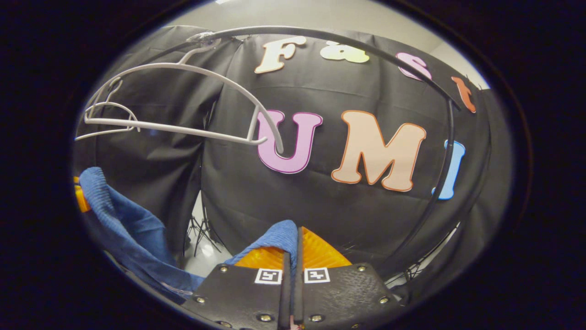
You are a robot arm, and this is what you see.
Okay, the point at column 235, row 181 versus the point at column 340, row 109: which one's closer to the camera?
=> the point at column 340, row 109
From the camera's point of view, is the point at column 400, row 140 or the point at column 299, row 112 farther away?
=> the point at column 299, row 112
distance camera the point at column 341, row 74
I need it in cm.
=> 47.0 cm
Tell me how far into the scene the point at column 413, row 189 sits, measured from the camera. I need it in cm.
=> 43.2 cm
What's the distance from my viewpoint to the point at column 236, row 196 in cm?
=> 67.9 cm
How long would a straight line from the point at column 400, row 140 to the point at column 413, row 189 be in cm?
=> 23.2 cm
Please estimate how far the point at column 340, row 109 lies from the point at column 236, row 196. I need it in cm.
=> 64.9 cm
